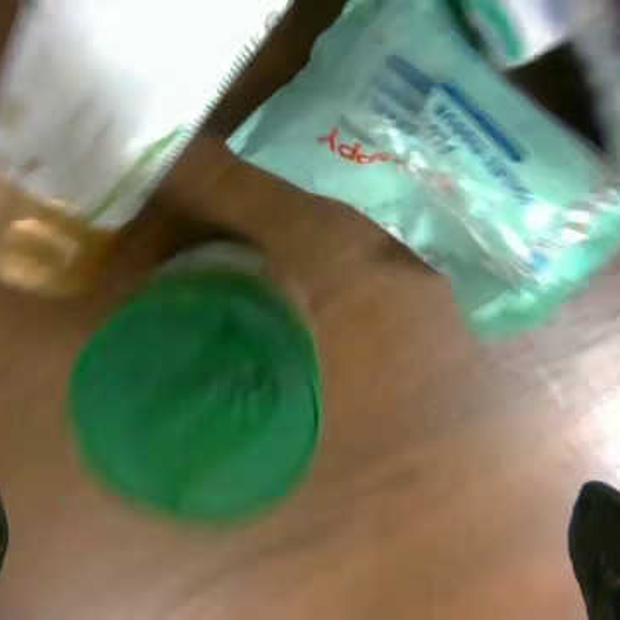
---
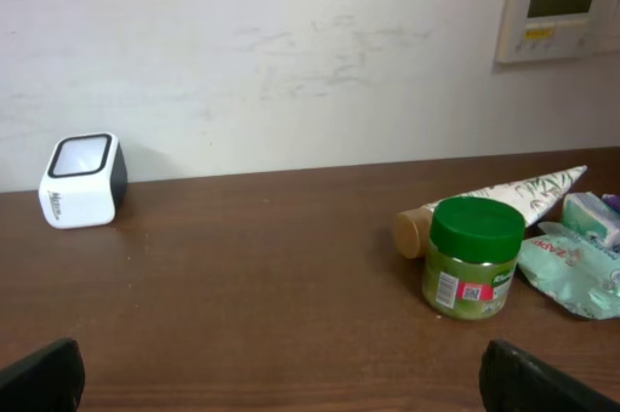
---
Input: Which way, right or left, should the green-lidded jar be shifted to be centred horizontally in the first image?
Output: right
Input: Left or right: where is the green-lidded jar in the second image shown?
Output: right
